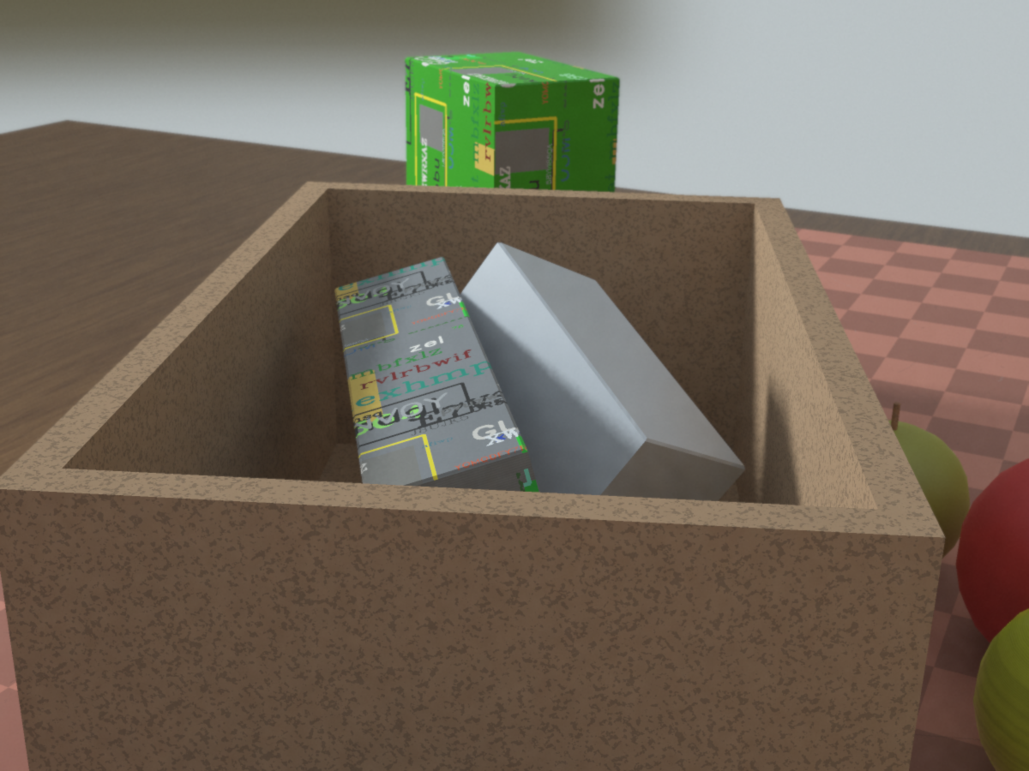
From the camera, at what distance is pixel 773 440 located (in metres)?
0.444

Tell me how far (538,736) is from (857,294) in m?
0.590

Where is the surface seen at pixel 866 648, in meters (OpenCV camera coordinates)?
(0.074, 0.055, 0.274)

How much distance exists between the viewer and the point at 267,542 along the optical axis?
27.6 cm

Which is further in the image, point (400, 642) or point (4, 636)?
point (4, 636)

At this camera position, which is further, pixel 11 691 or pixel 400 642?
pixel 11 691

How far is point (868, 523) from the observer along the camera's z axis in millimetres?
268

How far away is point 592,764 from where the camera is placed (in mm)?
290

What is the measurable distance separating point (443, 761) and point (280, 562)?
0.060 meters

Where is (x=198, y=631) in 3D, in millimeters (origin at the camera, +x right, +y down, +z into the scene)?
(-69, 54, 285)

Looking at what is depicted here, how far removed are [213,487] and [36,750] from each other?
0.081m

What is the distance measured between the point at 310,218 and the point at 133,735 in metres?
0.263

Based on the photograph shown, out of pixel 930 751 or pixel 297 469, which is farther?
pixel 297 469

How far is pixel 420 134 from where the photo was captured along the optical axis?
25.43 inches

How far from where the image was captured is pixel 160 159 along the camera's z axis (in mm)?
5497

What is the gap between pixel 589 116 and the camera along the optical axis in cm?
59.5

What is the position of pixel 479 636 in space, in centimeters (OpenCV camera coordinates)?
(-0.7, 5.4, 28.0)

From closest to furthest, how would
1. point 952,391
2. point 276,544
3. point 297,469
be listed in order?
1. point 276,544
2. point 297,469
3. point 952,391

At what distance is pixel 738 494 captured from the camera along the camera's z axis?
543mm

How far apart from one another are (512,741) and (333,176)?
5094 millimetres

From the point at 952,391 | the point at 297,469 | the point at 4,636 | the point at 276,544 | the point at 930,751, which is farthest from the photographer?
the point at 952,391

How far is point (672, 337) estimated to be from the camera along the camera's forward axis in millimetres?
555

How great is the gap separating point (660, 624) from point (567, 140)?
35.7 centimetres
